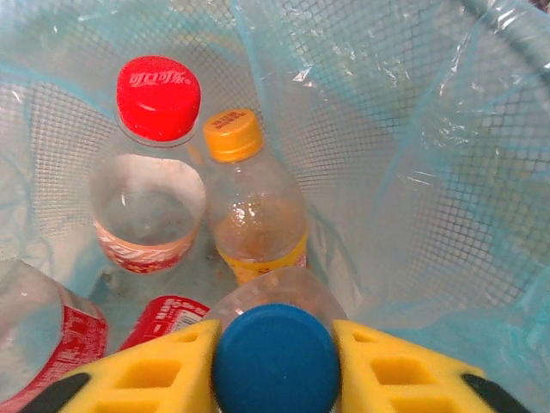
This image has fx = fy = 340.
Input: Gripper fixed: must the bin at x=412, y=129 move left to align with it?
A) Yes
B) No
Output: A)
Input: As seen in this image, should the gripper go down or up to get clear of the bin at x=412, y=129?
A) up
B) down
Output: B)
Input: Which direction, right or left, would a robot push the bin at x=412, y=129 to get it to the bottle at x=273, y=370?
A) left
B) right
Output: A)
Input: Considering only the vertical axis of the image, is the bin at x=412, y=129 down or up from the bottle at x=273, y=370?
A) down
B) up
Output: B)
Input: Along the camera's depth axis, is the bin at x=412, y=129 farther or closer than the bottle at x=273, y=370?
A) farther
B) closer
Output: A)
